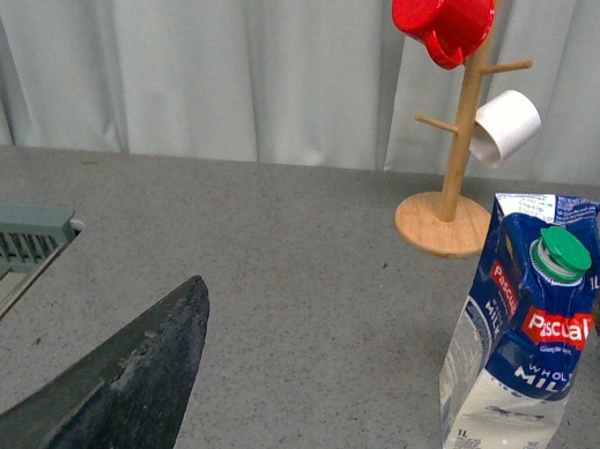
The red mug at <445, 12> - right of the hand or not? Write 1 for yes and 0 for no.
1
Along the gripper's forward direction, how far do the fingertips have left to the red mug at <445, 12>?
34.7 centimetres.
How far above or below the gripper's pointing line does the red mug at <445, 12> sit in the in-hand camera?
Up by 1.7 centimetres.
